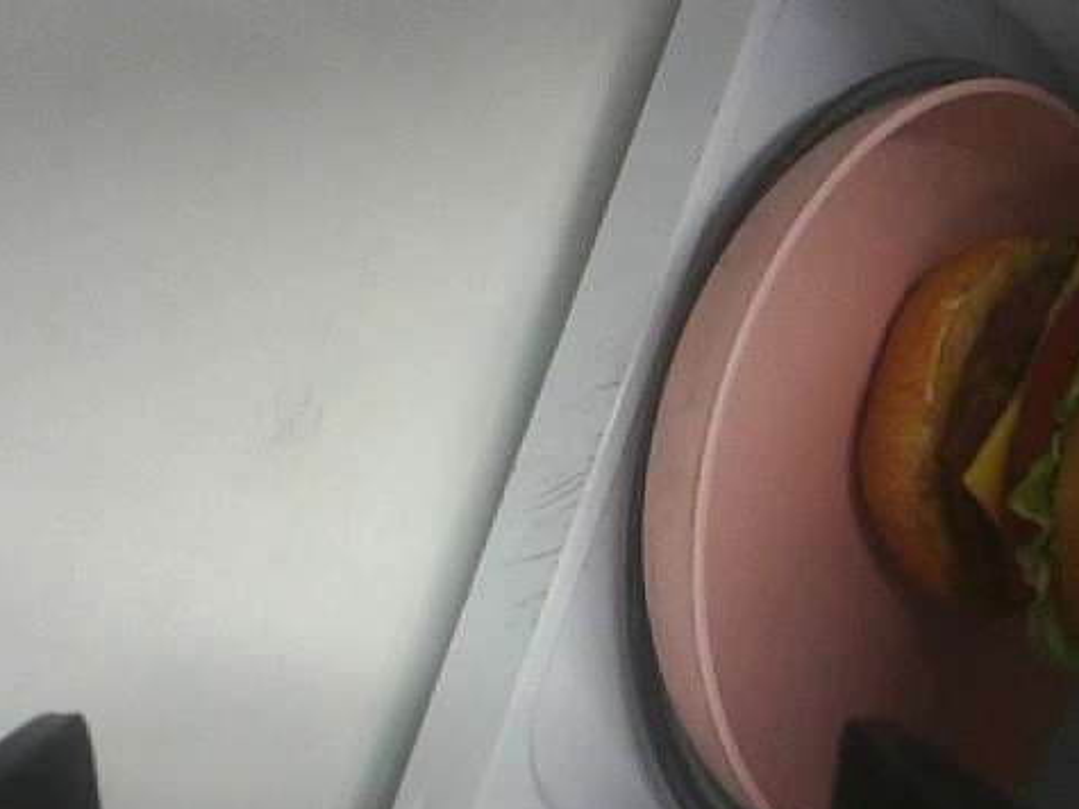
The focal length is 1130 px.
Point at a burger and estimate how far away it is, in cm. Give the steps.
Location: (1025, 448)
Edges: (1026, 237), (1026, 619)
Size in the image = 619 - 237 = 382 px
Physical size: about 10.2 cm
Distance = focal length * physical size / size in the image = 1130 * 10.2 / 382 = 30.2 cm
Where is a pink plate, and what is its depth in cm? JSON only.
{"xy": [789, 635], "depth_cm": 31.2}
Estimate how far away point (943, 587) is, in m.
0.314
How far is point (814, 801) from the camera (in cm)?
30.2
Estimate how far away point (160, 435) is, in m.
0.255
